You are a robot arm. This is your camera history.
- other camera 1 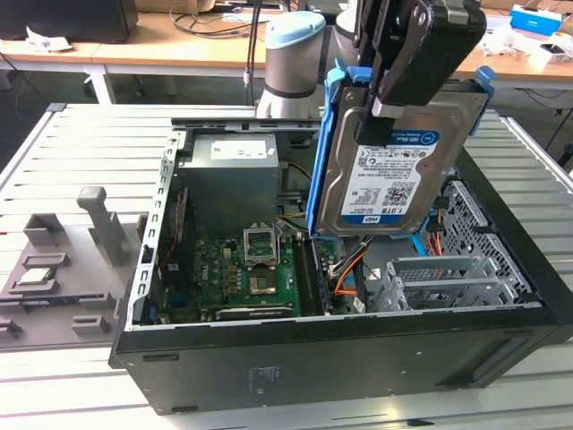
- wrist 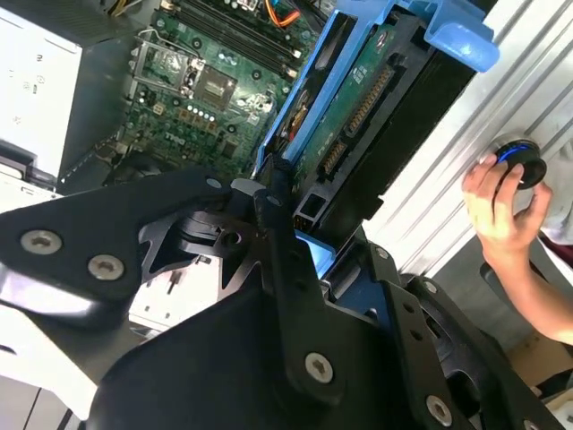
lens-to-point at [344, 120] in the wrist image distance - 114 millimeters
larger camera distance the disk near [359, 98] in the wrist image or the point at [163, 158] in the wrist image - the point at [163, 158] in the wrist image
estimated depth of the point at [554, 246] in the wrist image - 938 millimeters
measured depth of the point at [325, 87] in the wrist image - 137 millimeters
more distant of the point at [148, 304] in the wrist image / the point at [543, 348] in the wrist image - the point at [543, 348] in the wrist image
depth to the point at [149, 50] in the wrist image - 399 millimeters
